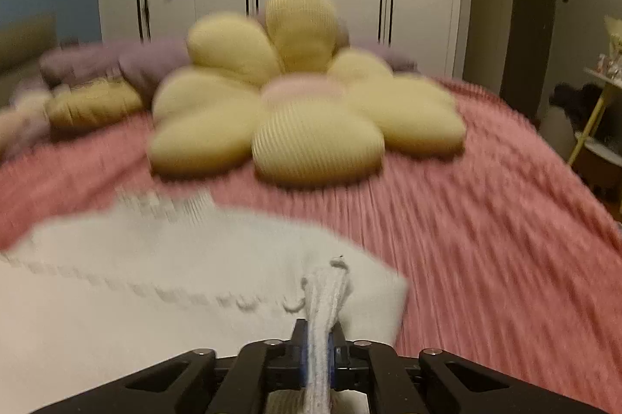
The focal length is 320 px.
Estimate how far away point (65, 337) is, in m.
0.17
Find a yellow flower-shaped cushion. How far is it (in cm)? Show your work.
Pixel: (300, 103)
Opposite edges: (251, 145), (383, 138)
Size in pixels = √((383 − 251)² + (145 − 138)²) = 132 px
Physical size ≈ 15.2 cm
Distance from the camera = focal length × physical size / size in pixels = 320 × 15.2 / 132 = 36.8 cm
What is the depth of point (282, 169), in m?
0.34
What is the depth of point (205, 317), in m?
0.19
